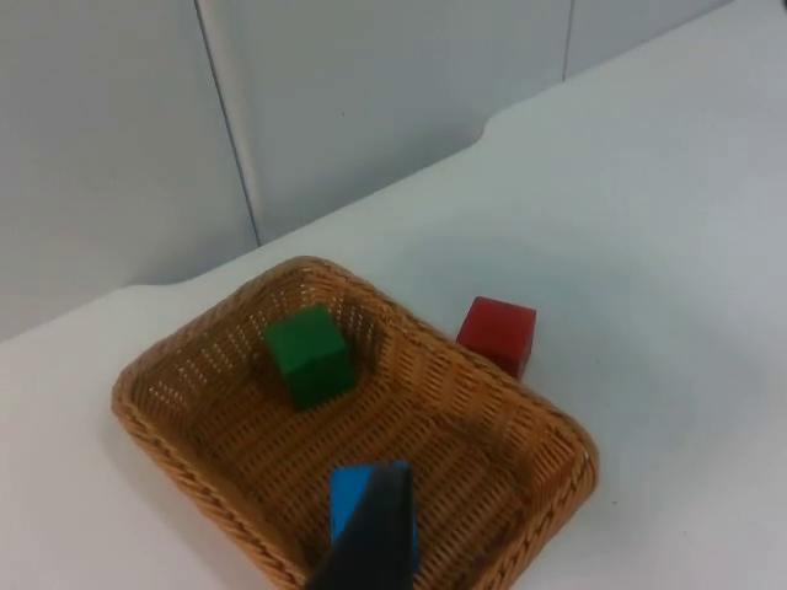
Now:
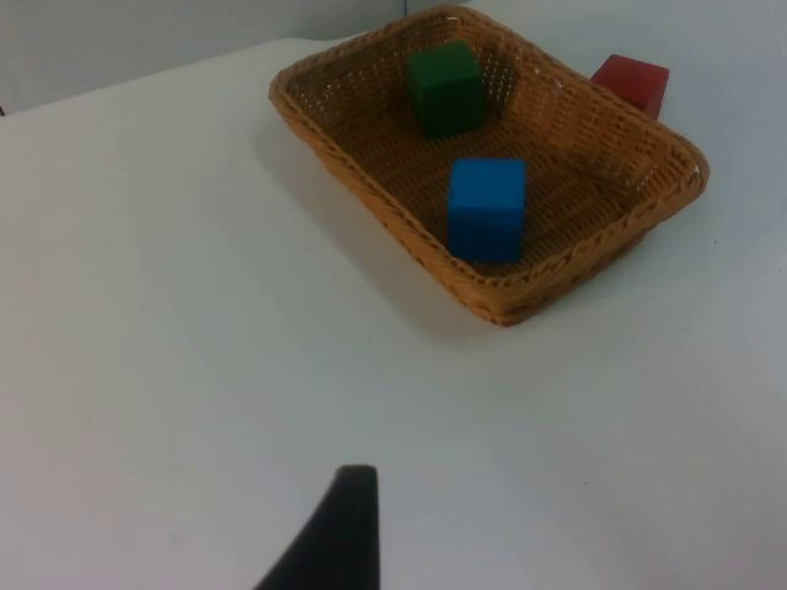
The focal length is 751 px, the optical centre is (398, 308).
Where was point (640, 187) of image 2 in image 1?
[530, 459]
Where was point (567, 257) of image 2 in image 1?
out of view
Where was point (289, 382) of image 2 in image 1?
out of view
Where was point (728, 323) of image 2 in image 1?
out of view
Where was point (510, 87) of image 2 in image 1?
[379, 344]
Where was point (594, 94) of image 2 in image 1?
[466, 362]
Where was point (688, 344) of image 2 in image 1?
out of view
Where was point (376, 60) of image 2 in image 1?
[231, 330]
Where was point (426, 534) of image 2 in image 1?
out of view
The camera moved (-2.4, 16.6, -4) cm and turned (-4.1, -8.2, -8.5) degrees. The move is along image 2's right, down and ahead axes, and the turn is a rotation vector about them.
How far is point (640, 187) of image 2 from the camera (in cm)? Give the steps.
Match in image 1: (530, 459)
Lens distortion: small
Corrected for the turn = (530, 459) rotated by (4.1, 8.2, 8.5) degrees = (621, 434)
Shift in y = 434 - 187 = 247 px
Pixels from centre = 434 - 308 = 126 px
Depth = (focal length * move down - pixels from centre * move ahead) / shift = (751 * 16.6 - 126 * (-4)) / 247 = (12466.6 - (-504)) / 247 = 12970.6 / 247 = 52.5 cm
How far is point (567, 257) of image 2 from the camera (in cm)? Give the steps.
Match in image 1: out of view, so can't triangulate
Depth by eye ~ 44.4 cm
